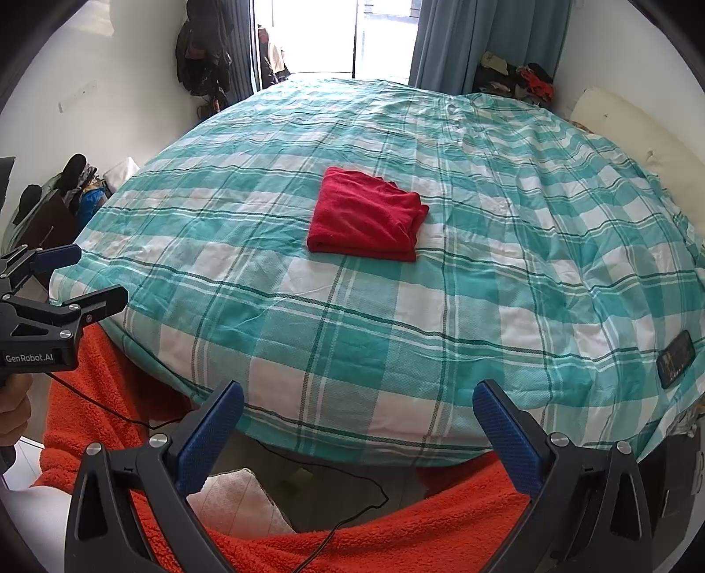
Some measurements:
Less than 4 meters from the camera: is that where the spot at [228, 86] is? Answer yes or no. yes
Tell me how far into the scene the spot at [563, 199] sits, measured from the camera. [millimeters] approx. 585 millimeters
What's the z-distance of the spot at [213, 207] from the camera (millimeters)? approx. 508 millimeters
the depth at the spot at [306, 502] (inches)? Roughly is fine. approx. 24 inches
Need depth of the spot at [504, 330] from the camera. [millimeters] approx. 373 millimeters
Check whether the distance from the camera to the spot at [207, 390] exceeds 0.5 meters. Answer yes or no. no
